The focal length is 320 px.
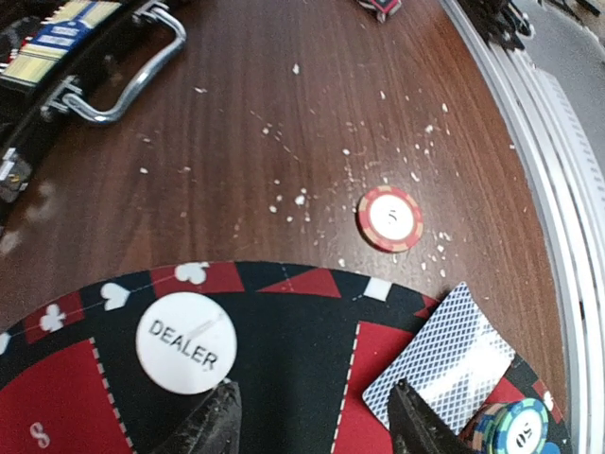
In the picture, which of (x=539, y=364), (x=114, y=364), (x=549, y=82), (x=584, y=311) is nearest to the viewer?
(x=114, y=364)

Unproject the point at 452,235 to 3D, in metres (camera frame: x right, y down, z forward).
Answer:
(0.086, -0.001, 0.182)

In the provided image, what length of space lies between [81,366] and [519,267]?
267 mm

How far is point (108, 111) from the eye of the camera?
0.550 feet

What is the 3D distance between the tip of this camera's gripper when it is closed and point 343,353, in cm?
5.5

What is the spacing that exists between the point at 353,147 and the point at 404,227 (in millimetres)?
58

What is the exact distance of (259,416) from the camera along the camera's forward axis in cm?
13.0

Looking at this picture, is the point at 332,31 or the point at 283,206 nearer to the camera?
the point at 283,206

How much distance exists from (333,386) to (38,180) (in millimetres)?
210

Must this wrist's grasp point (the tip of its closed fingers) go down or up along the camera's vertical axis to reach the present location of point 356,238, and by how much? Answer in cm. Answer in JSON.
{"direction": "up", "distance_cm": 5.1}

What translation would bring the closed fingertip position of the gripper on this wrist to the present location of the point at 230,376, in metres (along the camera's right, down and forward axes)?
(-0.039, 0.012, 0.040)

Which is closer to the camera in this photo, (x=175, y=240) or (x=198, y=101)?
(x=175, y=240)

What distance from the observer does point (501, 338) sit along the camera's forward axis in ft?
0.520

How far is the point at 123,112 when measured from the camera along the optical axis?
166 millimetres

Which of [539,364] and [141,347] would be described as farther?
[539,364]

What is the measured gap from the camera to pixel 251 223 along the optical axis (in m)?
0.162

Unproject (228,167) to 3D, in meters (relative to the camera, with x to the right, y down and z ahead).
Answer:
(-0.046, -0.038, 0.170)

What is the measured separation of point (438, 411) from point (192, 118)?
21.6 cm

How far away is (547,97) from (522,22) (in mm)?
173

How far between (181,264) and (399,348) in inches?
4.64

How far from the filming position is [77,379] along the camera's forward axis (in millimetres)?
117

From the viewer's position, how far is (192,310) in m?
0.139

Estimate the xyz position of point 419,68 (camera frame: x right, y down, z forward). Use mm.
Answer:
(89, -140, 230)

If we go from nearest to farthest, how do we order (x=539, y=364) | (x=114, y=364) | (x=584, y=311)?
1. (x=114, y=364)
2. (x=539, y=364)
3. (x=584, y=311)

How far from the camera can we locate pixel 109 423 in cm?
11.4

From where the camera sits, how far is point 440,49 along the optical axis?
0.816 ft

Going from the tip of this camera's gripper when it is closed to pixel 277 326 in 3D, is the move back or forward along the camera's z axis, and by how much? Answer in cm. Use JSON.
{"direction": "forward", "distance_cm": 5.2}
